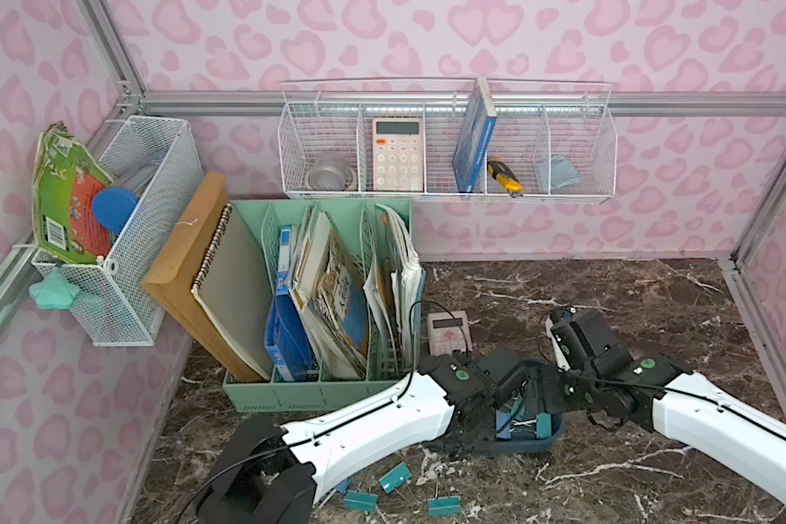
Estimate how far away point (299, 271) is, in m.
0.860
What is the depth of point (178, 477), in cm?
92.1
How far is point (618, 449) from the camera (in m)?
0.943
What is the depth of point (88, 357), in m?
0.856
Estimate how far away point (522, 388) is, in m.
0.705
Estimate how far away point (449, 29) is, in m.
0.904
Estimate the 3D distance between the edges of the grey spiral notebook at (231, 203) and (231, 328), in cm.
22.4
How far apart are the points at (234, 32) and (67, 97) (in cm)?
26.6
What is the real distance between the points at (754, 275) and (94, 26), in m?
1.341
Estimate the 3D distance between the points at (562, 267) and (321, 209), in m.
0.545
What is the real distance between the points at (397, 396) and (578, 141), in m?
0.661
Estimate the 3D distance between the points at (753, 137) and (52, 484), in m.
1.304
